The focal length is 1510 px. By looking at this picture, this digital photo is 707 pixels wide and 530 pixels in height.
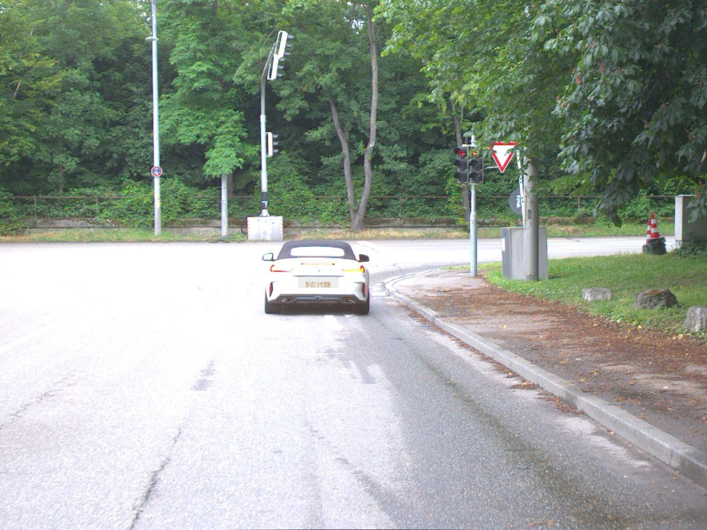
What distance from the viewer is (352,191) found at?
62.9 m

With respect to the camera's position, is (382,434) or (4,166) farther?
(4,166)

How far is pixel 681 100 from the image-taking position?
18.6m

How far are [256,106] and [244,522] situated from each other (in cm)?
5798

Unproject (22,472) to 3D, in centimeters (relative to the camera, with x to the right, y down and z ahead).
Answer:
(-211, 132, 967)

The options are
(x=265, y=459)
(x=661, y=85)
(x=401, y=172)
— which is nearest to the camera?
(x=265, y=459)

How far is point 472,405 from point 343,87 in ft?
157

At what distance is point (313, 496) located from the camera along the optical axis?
8.80 meters

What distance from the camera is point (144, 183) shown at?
63358 millimetres

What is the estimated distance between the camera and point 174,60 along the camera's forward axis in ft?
221

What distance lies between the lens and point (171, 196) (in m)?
61.0

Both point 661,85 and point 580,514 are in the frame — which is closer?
point 580,514

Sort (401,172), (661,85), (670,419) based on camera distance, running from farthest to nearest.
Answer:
(401,172) > (661,85) > (670,419)

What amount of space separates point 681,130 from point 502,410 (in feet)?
18.5

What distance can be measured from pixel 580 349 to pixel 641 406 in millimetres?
5568

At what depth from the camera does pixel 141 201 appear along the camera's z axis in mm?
62400

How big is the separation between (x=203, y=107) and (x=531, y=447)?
174 feet

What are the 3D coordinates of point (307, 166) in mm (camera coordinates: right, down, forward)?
(-1936, -4148, 64129)

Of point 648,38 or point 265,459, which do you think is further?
point 648,38

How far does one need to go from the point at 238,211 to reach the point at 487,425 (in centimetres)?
4968

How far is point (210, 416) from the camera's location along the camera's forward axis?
12.6 m

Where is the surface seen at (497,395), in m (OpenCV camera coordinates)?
(1.35, 1.21, 14.16)

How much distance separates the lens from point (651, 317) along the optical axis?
69.0 ft
